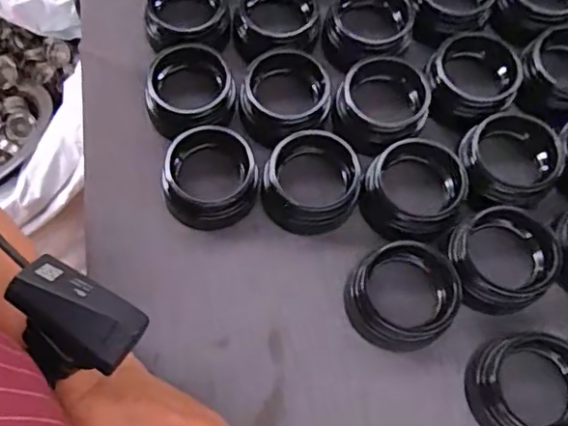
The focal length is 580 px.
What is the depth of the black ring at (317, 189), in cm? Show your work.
Edges: (310, 130), (310, 235)
Actual span ≈ 7.3 cm
Span in pixels = 235 − 130 = 105 px
Depth = focal length × actual span ÷ span in pixels = 580 × 7.3 ÷ 105 = 40.3 cm
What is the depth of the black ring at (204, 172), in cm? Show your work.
Edges: (210, 127), (210, 231)
Actual span ≈ 7.3 cm
Span in pixels = 231 − 127 = 104 px
Depth = focal length × actual span ÷ span in pixels = 580 × 7.3 ÷ 104 = 40.7 cm
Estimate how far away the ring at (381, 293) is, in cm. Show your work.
Edges: (343, 296), (461, 296)
Actual span ≈ 7.4 cm
Span in pixels = 461 − 343 = 118 px
Depth = focal length × actual span ÷ span in pixels = 580 × 7.4 ÷ 118 = 36.4 cm
